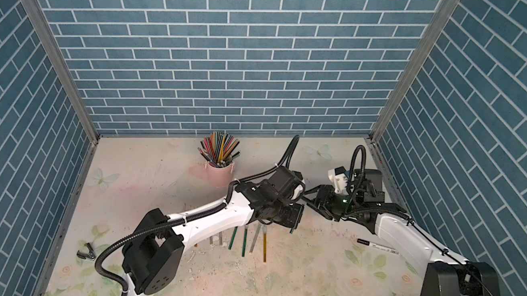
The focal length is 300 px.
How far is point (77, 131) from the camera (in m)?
1.146
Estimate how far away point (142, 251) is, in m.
0.523
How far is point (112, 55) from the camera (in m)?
0.988
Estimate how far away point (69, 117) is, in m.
1.095
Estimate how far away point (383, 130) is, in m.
1.235
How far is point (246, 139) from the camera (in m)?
1.236
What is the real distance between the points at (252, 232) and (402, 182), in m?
0.616
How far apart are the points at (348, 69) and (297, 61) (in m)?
0.184
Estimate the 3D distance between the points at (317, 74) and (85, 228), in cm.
95.3
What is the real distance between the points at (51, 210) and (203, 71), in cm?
69.2
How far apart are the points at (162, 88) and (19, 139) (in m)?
0.483
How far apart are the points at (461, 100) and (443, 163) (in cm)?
18.8
